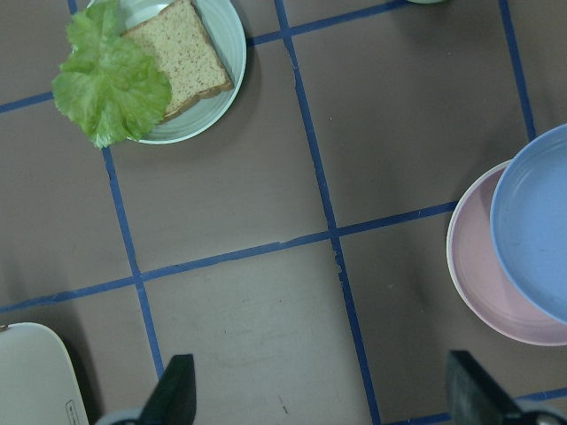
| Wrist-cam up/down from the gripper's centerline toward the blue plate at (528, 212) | up |
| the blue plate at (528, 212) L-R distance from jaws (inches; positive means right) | 10 |
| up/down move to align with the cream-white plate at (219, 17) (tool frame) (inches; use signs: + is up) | 10 |
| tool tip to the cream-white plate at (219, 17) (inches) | 17 |
